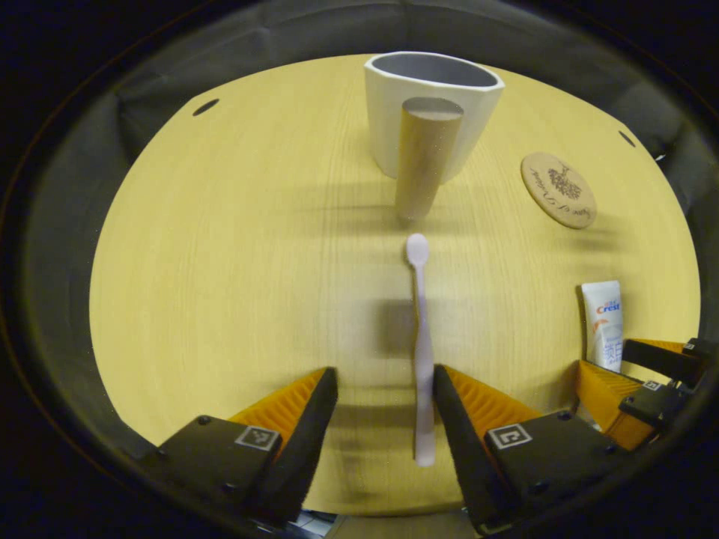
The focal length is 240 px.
Distance of pixel (202, 365) from the lens?

15.3 cm

Is the table at (235, 299) less than 40 cm from the camera? (yes/no)

yes

From the camera, how far is the toothbrush at (422, 352)?

13.7 cm

Between the cup at (434, 112) and the round coaster at (559, 189), which is at greater depth?

the round coaster

